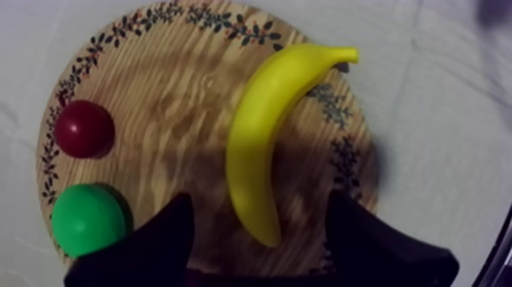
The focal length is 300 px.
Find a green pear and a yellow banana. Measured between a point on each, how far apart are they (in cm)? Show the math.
Green pear: pixel (88, 219), depth ≈ 19.7 cm
Yellow banana: pixel (267, 130), depth ≈ 20.1 cm
Difference across the image ≈ 15.4 cm
Depth difference = 20.1 − 19.7 = 0.4 cm
Straight-line distance = √(difference across the image² + depth difference²) = √(15.4² + 0.4²) = 15.4 cm
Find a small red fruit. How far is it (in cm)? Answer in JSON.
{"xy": [84, 128], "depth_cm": 21.3}
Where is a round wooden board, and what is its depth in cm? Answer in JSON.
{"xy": [176, 114], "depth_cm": 24.7}
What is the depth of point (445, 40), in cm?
21.4
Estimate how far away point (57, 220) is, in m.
0.19
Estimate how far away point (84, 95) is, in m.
0.25
